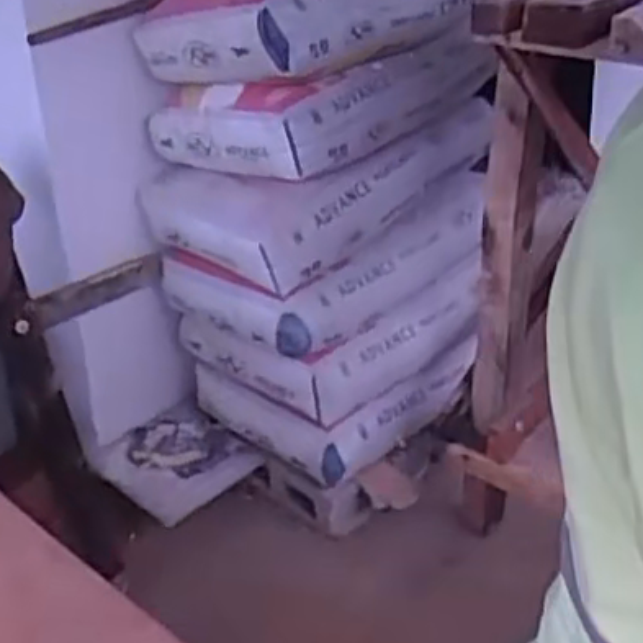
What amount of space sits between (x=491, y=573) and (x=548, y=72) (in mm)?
878

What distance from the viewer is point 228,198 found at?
1.56 meters

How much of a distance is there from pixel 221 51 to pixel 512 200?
0.48 m

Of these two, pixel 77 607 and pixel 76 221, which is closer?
pixel 77 607

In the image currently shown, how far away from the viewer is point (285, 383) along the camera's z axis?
1685mm

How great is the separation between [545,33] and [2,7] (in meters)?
1.23

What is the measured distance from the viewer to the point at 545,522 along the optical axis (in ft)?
5.67

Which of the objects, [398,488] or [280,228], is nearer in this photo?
[280,228]

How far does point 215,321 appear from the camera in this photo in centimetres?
172.6

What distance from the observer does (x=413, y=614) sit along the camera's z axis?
1.74m

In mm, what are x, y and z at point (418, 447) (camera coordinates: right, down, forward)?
(174, 225, 1838)

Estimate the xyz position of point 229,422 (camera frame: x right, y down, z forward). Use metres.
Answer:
(-0.172, 0.186, 1.871)

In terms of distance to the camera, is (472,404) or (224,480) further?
(224,480)

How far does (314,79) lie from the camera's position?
1448 millimetres

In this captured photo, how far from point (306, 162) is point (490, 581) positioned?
80.1 cm

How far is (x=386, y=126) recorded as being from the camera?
153.7cm

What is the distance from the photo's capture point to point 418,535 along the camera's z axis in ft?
5.80

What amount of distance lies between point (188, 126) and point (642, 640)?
1.33m

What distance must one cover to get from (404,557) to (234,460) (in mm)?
343

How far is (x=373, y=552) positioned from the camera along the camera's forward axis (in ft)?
5.84

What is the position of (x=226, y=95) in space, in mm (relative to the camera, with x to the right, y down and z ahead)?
(-149, -353, 1513)

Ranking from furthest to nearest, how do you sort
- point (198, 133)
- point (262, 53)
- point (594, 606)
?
point (198, 133)
point (262, 53)
point (594, 606)

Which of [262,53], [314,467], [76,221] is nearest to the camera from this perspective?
[262,53]
